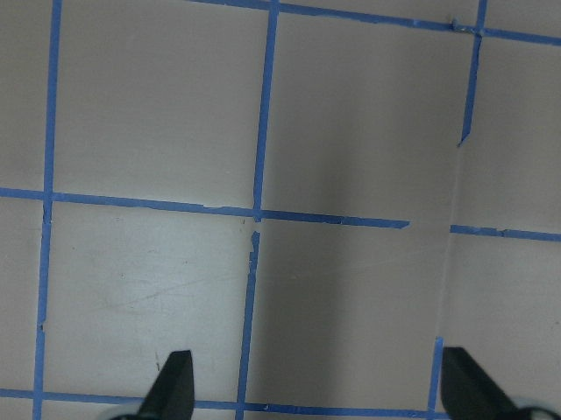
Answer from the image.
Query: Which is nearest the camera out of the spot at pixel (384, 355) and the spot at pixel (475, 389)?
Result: the spot at pixel (475, 389)
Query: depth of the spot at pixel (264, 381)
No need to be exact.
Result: about 500 millimeters
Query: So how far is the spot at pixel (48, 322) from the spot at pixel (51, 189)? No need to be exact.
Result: about 157 millimeters
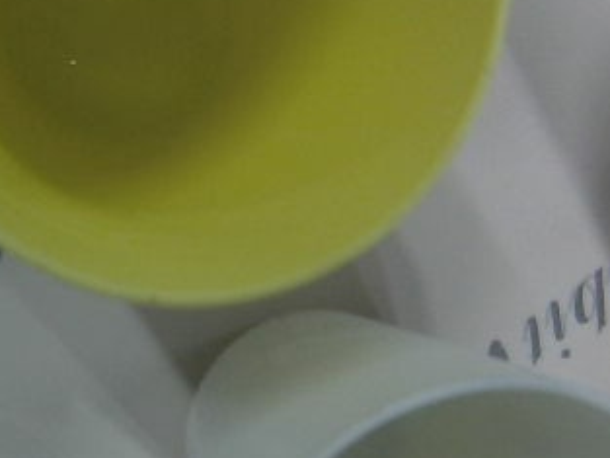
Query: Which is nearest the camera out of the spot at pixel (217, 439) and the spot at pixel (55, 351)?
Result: the spot at pixel (217, 439)
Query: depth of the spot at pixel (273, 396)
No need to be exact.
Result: about 159 millimeters
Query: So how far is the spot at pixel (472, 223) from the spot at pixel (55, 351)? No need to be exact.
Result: about 99 millimeters
